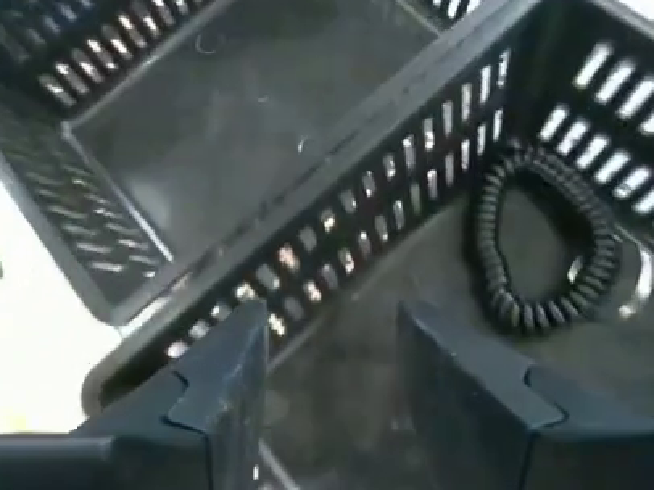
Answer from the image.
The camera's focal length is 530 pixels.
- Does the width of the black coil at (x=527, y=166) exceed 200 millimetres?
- no
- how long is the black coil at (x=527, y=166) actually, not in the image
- At full length, the black coil at (x=527, y=166) measures close to 96 millimetres.
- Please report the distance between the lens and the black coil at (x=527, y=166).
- The black coil at (x=527, y=166) lies at roughly 284 millimetres from the camera.
